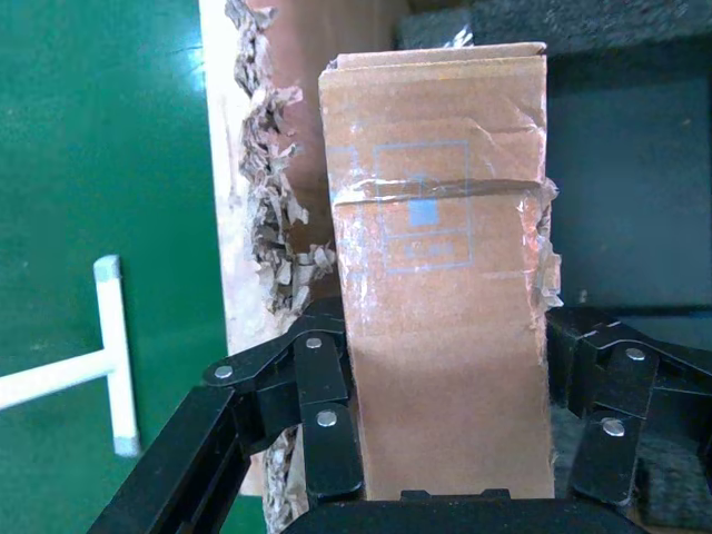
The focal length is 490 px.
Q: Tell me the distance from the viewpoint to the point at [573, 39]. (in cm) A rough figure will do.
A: 28 cm
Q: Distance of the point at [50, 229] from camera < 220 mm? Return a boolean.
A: false
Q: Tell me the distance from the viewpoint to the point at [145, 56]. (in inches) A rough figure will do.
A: 17 in
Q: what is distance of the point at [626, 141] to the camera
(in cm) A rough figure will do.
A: 36 cm
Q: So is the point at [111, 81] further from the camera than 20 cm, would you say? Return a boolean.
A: true
